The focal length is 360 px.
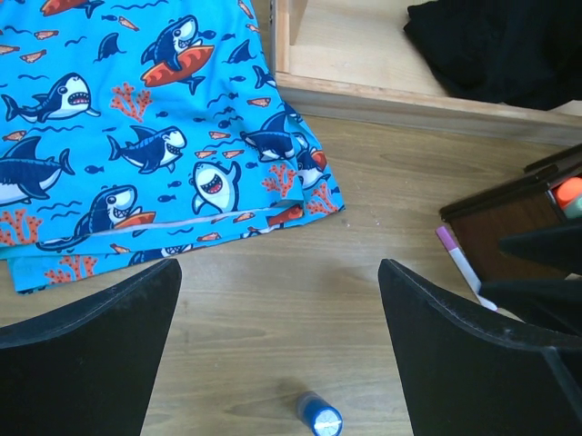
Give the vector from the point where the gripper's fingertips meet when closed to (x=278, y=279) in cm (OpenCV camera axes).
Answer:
(-0.9, 4.2, 23.2)

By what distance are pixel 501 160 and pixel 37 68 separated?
0.57m

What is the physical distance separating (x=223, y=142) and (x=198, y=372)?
0.24m

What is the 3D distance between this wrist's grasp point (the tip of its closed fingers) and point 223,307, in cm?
23.2

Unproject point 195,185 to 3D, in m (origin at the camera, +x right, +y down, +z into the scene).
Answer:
(-0.105, -0.039, 0.382)

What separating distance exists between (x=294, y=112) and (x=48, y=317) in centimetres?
36.0

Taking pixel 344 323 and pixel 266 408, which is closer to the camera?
pixel 266 408

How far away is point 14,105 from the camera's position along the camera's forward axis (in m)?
0.34

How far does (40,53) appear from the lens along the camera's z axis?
1.195 feet

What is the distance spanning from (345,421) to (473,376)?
335mm

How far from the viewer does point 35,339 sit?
0.07m

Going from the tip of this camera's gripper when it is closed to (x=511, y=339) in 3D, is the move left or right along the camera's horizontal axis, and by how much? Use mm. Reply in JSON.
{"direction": "right", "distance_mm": 49}

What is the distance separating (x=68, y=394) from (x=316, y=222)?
13.36 inches

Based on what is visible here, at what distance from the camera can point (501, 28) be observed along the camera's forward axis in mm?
405

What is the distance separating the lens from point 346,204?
42.0 centimetres

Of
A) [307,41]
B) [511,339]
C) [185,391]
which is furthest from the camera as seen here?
[307,41]

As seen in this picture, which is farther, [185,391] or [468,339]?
[185,391]

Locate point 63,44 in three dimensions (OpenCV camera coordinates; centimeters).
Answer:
(-24.1, -18.7, 36.9)

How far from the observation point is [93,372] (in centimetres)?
8.7

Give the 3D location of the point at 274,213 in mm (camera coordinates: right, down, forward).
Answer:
(-21, -10, 390)

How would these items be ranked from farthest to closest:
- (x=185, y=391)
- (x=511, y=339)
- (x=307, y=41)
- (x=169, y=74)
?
(x=307, y=41)
(x=169, y=74)
(x=185, y=391)
(x=511, y=339)

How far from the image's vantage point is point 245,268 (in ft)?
1.23

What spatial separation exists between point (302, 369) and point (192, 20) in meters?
0.39

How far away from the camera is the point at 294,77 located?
1.266ft

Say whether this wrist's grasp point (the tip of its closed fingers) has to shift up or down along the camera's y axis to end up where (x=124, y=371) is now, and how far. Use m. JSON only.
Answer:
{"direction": "down", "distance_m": 0.024}

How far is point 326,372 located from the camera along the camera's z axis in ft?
1.21
